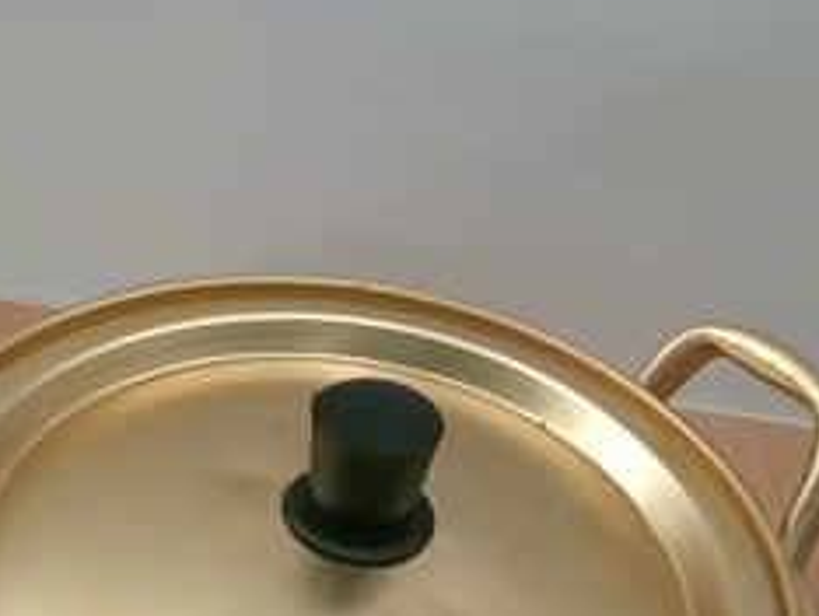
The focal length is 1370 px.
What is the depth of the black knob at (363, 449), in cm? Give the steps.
True size ≈ 3.2 cm
Endpoints: (352, 566), (371, 378)
Size in pixels = √((371 - 352)² + (566 - 378)²) = 189 px
Depth = focal length · true size / size in pixels = 1370 · 3.2 / 189 = 23.2 cm
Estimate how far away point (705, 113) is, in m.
0.394
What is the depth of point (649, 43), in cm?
38.5
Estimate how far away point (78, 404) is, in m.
0.265
